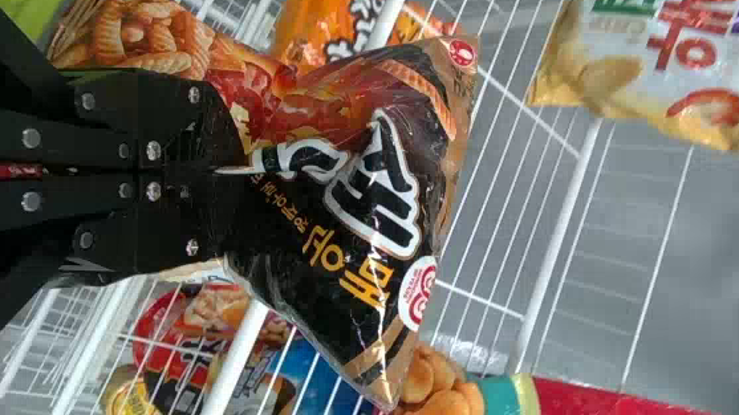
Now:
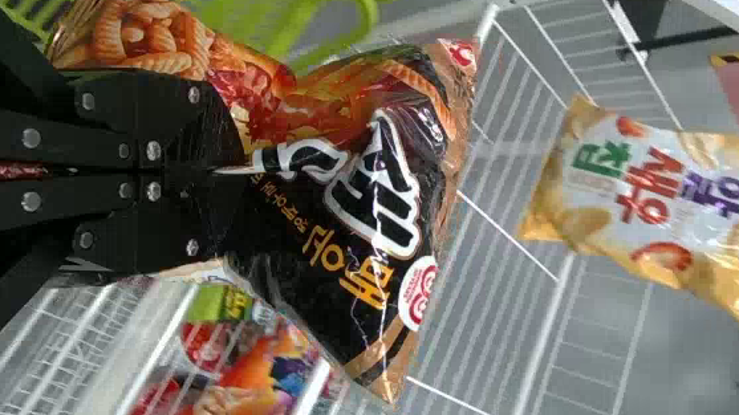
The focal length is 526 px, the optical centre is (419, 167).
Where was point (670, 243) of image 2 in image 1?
[719, 90]
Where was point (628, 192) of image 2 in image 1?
[663, 34]
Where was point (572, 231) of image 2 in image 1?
[593, 88]
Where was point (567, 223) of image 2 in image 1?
[587, 80]
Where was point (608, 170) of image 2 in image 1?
[638, 9]
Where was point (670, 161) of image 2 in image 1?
out of view
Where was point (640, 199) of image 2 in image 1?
[679, 40]
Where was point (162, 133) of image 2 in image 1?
on the gripper
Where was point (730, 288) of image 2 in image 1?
out of view
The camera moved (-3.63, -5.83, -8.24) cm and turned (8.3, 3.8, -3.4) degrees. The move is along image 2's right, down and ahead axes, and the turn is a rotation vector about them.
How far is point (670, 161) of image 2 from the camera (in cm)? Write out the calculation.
In image 1: out of view, so can't triangulate
Depth ≈ 51.0 cm
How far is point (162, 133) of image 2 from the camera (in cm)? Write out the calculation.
In image 1: it moves with the camera, so can't triangulate
Depth ≈ 13.2 cm
